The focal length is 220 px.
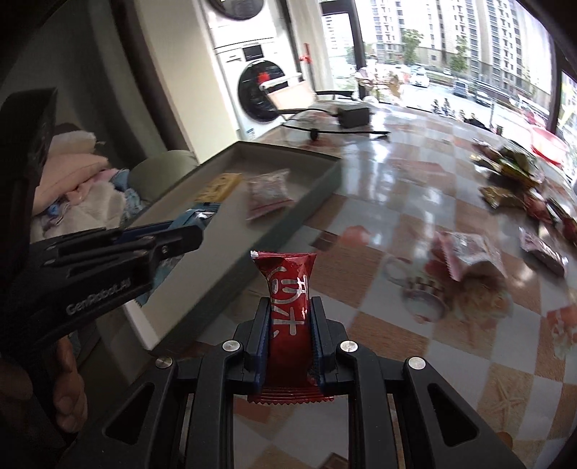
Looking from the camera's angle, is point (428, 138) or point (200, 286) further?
point (428, 138)

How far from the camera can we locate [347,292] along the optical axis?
17.9cm

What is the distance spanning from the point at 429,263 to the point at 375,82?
1.588m

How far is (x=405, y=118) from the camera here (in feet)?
1.329

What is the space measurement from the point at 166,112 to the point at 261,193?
84.7cm

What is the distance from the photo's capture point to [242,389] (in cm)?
6.4

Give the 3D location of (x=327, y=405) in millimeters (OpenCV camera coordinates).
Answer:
(25, 110, 124)

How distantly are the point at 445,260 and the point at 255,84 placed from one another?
1.590m

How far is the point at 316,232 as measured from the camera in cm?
22.9

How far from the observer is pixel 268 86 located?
3.153 ft

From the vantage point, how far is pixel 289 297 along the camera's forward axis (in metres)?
0.107

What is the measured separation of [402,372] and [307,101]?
4.615 feet

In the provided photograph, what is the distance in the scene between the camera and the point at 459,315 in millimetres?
139

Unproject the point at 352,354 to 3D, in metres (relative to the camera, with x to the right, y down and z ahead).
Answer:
(0.022, 0.039, 0.071)

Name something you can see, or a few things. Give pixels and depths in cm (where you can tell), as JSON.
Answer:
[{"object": "tray", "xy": [252, 238]}, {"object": "pink packet", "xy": [468, 253], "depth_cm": 15.2}, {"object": "red snack packet", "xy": [288, 299], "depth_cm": 10.6}]

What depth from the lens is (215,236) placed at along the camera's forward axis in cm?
24.9

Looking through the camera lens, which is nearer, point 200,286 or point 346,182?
point 200,286

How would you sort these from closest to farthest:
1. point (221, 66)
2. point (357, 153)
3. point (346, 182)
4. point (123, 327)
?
point (123, 327) → point (346, 182) → point (357, 153) → point (221, 66)
